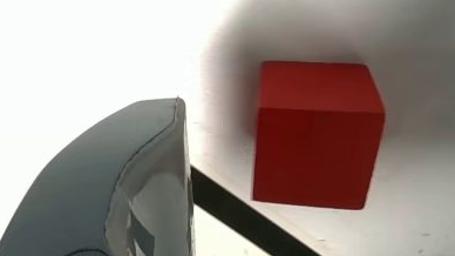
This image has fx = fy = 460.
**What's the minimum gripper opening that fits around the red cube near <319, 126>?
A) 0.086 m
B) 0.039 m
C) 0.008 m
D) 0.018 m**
B

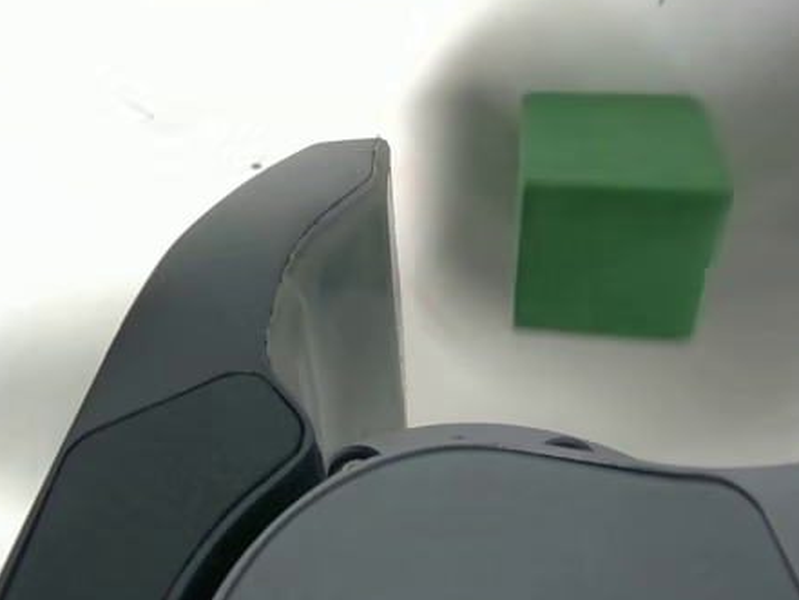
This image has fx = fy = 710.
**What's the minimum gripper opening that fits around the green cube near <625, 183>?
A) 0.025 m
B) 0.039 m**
B

